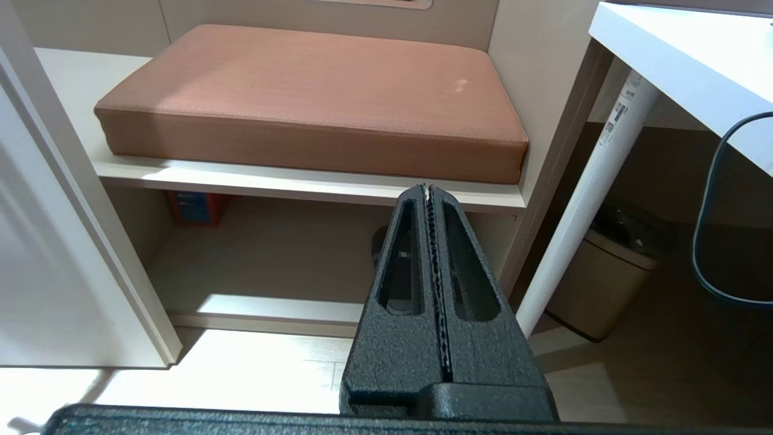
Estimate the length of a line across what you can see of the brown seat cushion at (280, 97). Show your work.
Physical span: about 66.0 cm
Edge pixels: (117, 86), (517, 115)
Apparent span = sqrt((517 - 117)^2 + (115 - 86)^2) = 401 px
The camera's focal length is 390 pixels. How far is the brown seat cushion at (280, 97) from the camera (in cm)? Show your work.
Distance = focal length * physical span / apparent span = 390 * 66.0 / 401 = 64.2 cm
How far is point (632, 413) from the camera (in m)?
0.807
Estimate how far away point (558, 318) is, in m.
0.955
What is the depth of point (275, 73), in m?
0.704
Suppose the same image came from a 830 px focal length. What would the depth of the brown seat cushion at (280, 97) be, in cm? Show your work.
Distance = focal length * physical span / apparent span = 830 * 66.0 / 401 = 136.6 cm
